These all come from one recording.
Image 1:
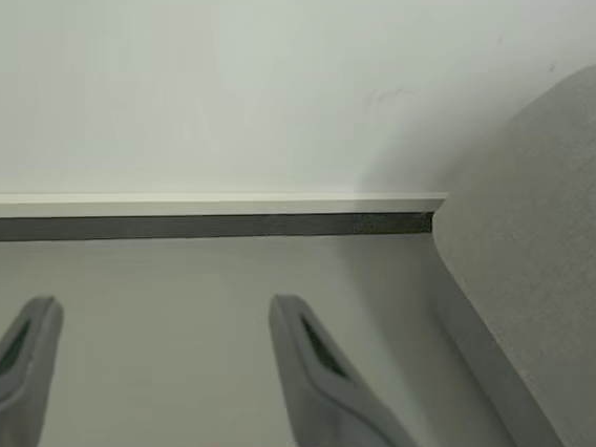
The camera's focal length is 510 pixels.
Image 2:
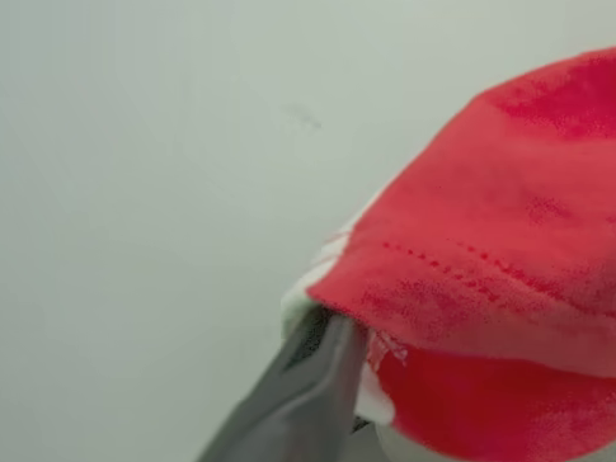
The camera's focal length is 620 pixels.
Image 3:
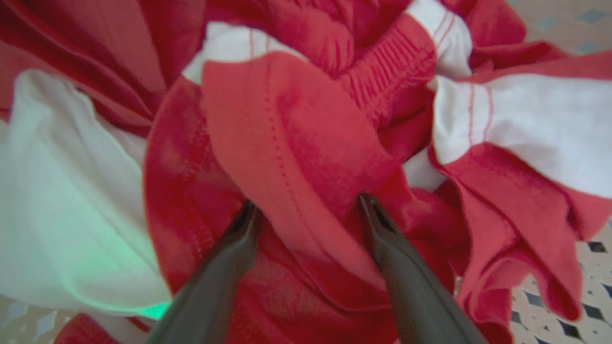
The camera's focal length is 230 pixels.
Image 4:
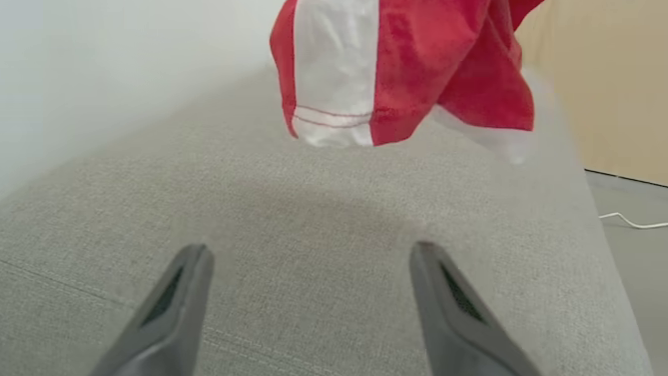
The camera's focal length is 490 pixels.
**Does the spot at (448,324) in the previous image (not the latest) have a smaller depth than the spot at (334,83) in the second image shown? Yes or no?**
yes

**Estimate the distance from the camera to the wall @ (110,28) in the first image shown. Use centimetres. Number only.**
45.2

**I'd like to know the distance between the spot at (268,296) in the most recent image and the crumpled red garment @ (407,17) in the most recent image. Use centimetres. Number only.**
19.8

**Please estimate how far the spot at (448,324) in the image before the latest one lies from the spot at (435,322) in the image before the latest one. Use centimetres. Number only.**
0.3

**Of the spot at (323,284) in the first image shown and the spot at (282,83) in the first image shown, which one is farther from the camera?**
spot at (323,284) in the first image shown

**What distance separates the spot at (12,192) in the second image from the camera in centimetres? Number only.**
53.0

